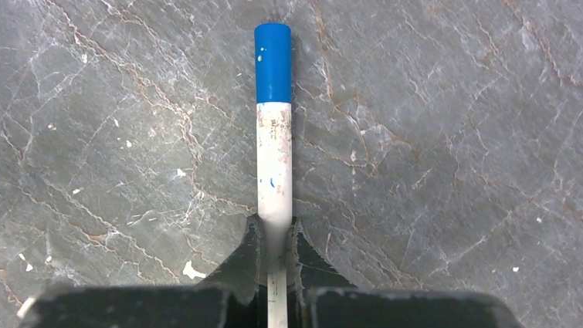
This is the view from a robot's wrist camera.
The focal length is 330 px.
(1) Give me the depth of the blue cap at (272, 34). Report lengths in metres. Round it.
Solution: ~0.13m
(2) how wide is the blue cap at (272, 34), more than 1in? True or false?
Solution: false
